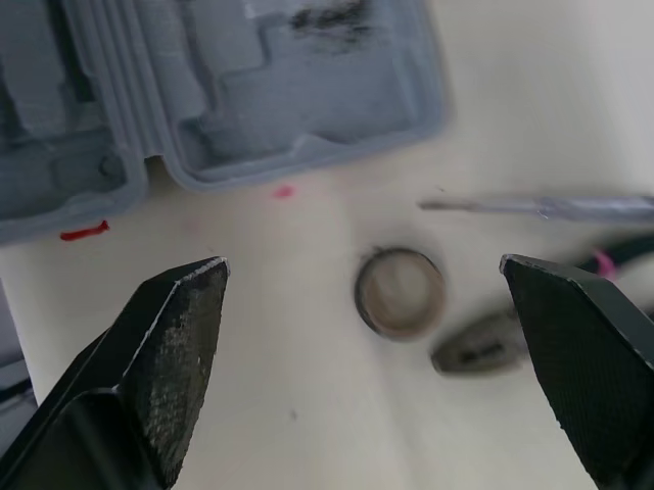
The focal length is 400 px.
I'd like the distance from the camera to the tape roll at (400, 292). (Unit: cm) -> roughly 17.8 cm
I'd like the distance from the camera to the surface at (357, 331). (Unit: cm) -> roughly 17.6 cm
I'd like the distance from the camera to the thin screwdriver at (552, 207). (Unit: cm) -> roughly 18.9 cm
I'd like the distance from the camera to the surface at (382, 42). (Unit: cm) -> roughly 16.5 cm
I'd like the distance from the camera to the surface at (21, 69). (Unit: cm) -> roughly 14.2 cm
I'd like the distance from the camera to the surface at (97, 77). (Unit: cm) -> roughly 14.6 cm
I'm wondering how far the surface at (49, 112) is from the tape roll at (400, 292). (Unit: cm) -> roughly 15.4 cm
